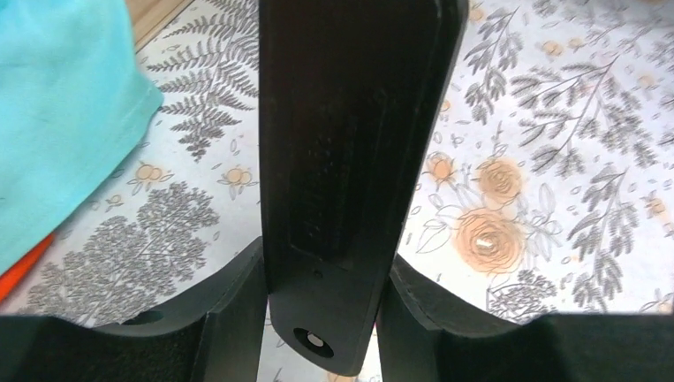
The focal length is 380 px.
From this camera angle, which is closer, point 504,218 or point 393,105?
point 393,105

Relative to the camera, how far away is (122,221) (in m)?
0.234

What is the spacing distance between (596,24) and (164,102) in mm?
329

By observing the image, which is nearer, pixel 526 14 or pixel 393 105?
pixel 393 105

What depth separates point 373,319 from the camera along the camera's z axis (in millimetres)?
120

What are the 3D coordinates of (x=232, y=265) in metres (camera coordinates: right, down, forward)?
(-0.030, 0.022, 0.109)

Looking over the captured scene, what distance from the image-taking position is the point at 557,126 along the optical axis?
26.2 centimetres

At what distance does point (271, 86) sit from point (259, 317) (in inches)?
2.86

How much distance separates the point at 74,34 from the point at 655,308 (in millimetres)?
379

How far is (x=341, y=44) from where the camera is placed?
6.9 centimetres

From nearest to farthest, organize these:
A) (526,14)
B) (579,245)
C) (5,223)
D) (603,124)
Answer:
(5,223) → (579,245) → (603,124) → (526,14)

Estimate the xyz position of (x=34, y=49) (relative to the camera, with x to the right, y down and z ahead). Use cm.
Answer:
(-17.5, -8.2, 21.5)

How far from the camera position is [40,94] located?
0.714ft

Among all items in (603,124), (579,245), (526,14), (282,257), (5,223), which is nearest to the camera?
(282,257)

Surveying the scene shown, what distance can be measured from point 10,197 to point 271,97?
210 millimetres

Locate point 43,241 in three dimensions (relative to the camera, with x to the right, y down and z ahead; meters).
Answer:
(-0.175, 0.030, 0.219)

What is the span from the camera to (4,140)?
0.678 ft

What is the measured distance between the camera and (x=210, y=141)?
0.255 metres

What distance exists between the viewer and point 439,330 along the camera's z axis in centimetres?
6.4

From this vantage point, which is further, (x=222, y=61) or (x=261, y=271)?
(x=222, y=61)

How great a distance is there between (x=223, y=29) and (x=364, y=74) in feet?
0.847

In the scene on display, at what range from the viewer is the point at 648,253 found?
0.758ft

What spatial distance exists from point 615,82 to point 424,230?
0.183 m
